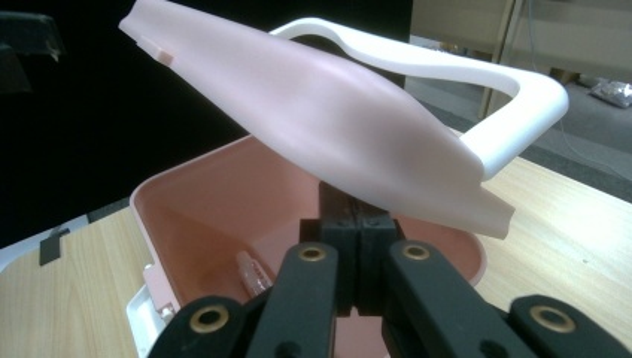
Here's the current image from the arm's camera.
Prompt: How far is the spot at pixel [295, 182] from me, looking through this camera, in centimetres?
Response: Its depth is about 34.9 cm.

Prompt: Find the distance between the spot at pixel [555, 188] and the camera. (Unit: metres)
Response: Depth: 0.382 m.

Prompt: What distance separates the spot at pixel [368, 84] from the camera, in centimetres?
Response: 7.7 cm from the camera.

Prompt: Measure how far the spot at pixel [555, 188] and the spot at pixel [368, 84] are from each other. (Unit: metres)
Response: Close to 0.410 m.

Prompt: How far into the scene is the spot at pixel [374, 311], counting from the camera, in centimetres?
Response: The spot at pixel [374, 311] sits about 7.8 cm away.

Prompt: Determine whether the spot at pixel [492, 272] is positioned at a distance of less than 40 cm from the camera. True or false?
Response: True.

